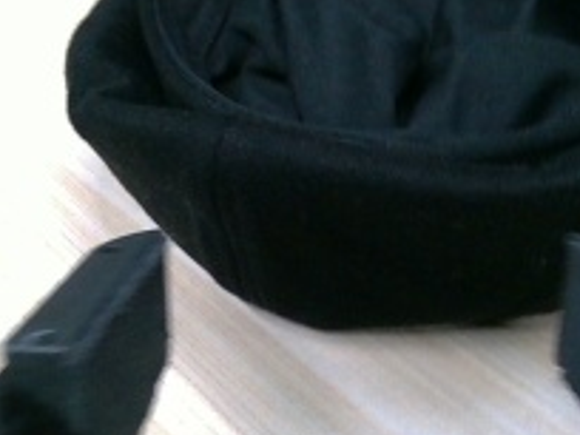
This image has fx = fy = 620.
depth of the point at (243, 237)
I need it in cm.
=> It's 13.8 cm away.
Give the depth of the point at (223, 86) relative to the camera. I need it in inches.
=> It's 7.2 in away.
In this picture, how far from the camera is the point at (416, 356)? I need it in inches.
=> Somewhere near 6.0 in.
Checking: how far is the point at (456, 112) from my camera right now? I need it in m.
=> Its depth is about 0.154 m.
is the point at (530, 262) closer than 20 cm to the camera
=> yes
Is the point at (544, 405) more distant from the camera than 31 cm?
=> no
